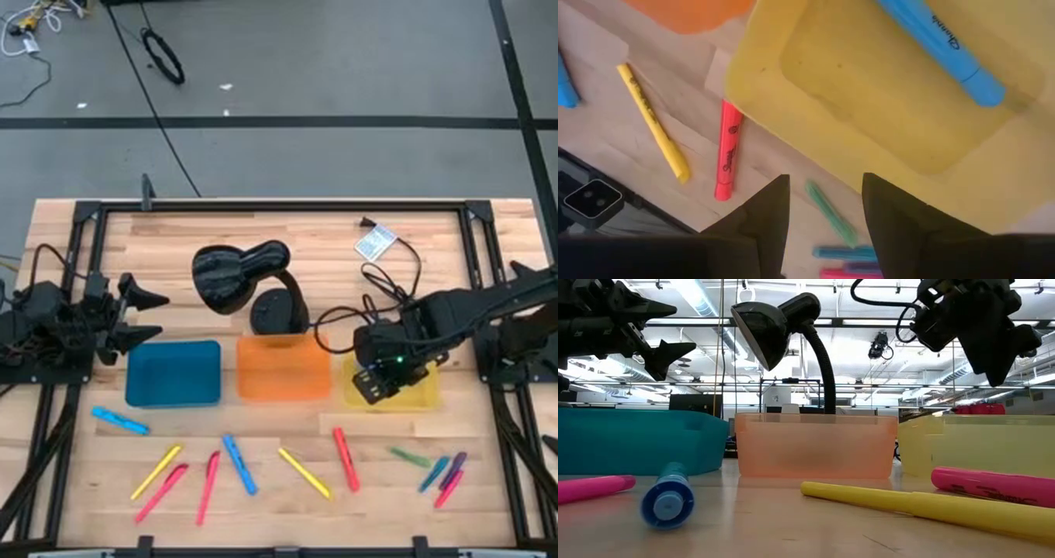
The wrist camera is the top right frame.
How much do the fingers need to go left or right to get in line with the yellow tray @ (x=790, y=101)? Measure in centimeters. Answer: Left by 2 cm
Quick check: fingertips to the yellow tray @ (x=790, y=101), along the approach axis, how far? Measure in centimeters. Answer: Around 12 cm
